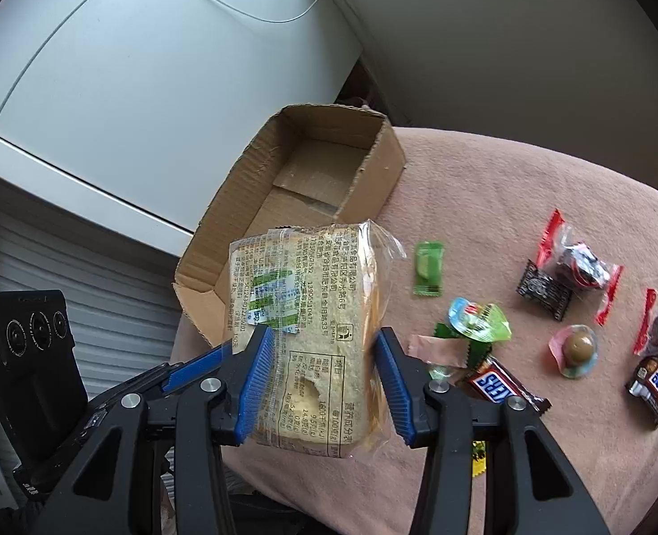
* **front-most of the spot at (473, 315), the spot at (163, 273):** spot at (473, 315)
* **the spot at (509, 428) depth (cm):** 5
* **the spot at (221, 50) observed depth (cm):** 30
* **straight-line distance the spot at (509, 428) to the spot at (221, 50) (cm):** 50
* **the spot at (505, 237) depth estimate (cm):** 19
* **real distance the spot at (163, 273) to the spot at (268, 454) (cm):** 40
